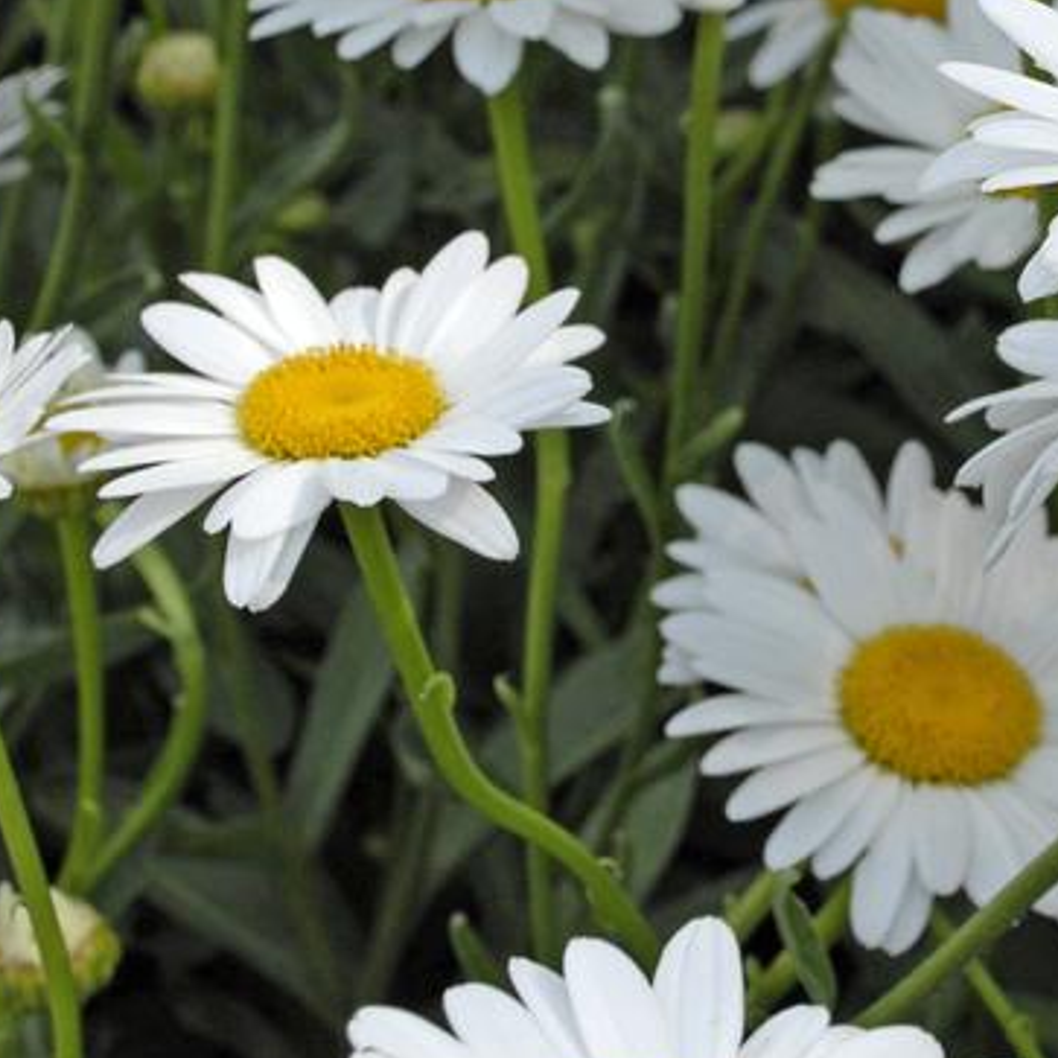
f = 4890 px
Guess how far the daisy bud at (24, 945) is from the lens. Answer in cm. 55.2 centimetres
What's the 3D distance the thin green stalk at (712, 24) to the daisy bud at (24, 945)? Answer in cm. 15.2 centimetres
